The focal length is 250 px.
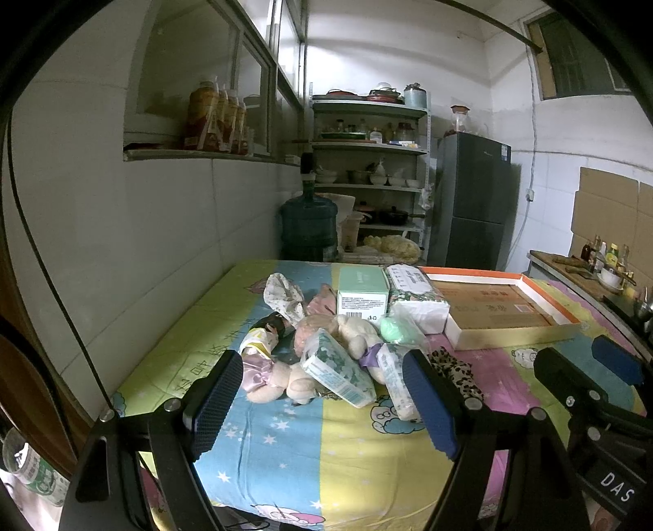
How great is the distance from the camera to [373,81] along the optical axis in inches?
71.31

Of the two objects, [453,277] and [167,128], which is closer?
[167,128]

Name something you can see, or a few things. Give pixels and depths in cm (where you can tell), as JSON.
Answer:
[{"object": "pink plush toy", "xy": [312, 331]}, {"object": "mint-green cardboard box", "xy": [362, 290], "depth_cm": 32.4}, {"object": "floral-topped white tissue packet", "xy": [416, 296], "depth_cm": 32.2}, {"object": "pale floral fabric pouch", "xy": [284, 296], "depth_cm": 33.7}, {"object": "purple ribbon", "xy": [371, 357], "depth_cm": 24.0}]

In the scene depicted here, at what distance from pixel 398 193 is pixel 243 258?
1.93 metres

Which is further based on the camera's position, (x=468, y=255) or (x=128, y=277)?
(x=468, y=255)

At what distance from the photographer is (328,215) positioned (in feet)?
3.64

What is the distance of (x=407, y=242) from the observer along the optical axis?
1.38 metres

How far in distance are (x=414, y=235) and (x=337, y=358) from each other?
7.196 ft

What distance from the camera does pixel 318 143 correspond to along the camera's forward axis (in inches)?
71.98

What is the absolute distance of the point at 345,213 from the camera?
1.47 m

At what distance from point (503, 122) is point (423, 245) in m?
1.68

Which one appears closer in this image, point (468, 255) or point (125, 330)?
point (125, 330)

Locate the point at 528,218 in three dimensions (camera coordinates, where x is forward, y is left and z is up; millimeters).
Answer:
(1614, -1807, 587)

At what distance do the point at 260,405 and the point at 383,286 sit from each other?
21.5 cm

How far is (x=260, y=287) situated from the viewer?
1.565ft

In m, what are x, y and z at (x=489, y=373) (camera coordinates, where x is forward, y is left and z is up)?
(0.254, -0.208, -0.111)

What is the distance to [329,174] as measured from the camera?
1974mm

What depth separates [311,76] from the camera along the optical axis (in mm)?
1840
